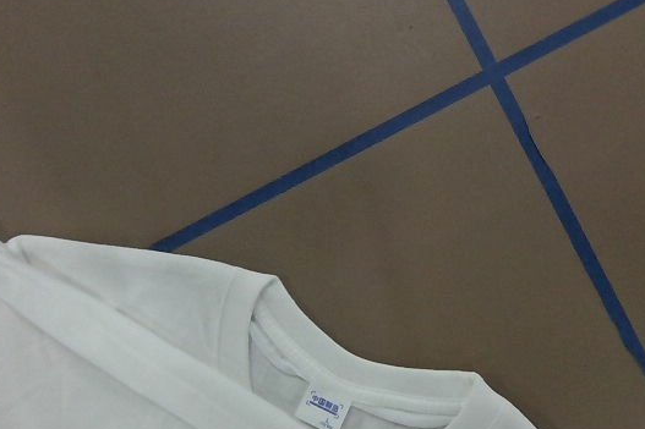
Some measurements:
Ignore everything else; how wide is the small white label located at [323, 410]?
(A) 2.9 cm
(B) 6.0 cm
(A)
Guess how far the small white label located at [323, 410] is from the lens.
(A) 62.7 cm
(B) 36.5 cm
(B)
